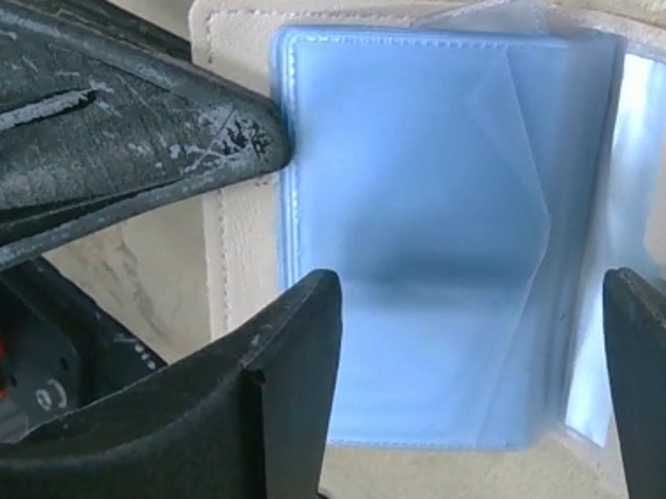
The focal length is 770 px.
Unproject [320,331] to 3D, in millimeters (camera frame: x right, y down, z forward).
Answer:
(-1, 13, 130)

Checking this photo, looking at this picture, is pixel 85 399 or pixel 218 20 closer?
pixel 218 20

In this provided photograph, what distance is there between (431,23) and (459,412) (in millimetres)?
86

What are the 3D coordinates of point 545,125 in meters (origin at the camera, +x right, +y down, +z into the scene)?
(0.040, -0.023, 0.140)

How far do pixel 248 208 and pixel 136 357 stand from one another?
172 millimetres

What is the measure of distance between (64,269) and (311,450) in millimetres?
243

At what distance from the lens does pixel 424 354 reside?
0.545 feet

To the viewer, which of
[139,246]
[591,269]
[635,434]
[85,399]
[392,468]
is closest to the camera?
[635,434]

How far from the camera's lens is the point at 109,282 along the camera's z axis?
0.320 metres

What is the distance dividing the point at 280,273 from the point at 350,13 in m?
0.057

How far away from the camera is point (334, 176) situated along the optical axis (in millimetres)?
153

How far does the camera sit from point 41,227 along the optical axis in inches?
5.99

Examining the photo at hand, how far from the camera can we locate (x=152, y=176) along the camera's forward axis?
5.92 inches

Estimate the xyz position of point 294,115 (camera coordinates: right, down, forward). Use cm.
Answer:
(-0.7, -2.6, 14.9)

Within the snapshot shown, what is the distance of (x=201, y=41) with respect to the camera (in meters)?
0.148

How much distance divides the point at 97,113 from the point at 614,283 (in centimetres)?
9.7

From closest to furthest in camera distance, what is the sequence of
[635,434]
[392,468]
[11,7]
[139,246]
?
[635,434] → [11,7] → [392,468] → [139,246]

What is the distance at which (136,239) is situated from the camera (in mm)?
295

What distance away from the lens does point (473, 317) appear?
161 millimetres

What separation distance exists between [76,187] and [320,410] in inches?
2.46

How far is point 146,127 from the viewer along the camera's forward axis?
0.146 m
